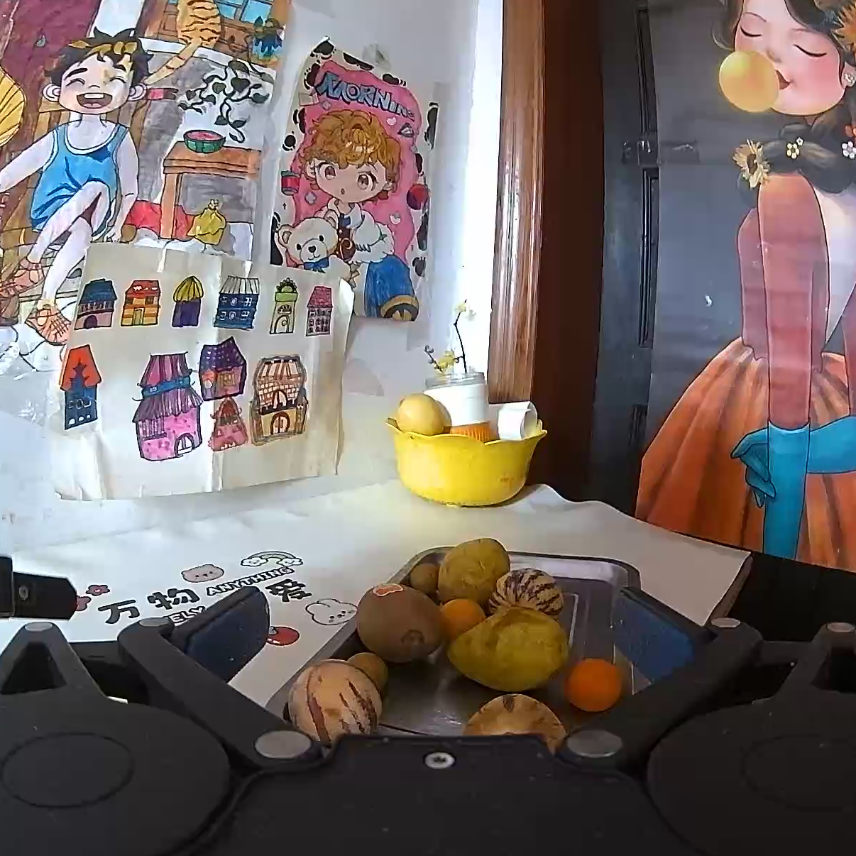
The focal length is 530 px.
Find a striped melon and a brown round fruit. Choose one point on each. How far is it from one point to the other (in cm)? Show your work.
Striped melon: at (530, 588), depth ≈ 35.6 cm
Brown round fruit: at (396, 619), depth ≈ 32.1 cm
Difference in the image plane ≈ 9.0 cm
Depth difference = 35.6 - 32.1 = 3.5 cm
Straight-line distance = √(difference in the image plane² + depth difference²) = √(9.0² + 3.5²) = 9.7 cm
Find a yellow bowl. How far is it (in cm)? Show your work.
Location: (451, 469)
Opposite edges: (397, 461), (528, 467)
Apparent size = √((528 - 397)² + (467 - 461)²) = 131 px
Real size ≈ 16.4 cm
Depth = focal length × real size / apparent size = 530 × 16.4 / 131 = 66.4 cm
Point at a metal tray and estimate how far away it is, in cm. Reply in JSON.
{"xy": [597, 597], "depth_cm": 42.4}
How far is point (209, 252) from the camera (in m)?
0.50
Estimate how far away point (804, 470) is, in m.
0.71
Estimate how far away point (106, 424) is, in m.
0.46
